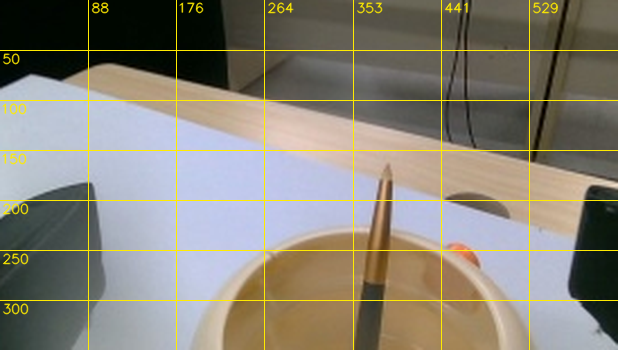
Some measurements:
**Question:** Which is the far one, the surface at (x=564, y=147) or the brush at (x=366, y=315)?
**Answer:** surface at (x=564, y=147)

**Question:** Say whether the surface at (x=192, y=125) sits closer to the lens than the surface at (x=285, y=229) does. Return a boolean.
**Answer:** False

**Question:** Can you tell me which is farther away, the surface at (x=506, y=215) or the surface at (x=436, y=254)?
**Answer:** surface at (x=506, y=215)

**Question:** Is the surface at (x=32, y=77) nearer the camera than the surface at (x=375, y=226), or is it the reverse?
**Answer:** surface at (x=375, y=226)

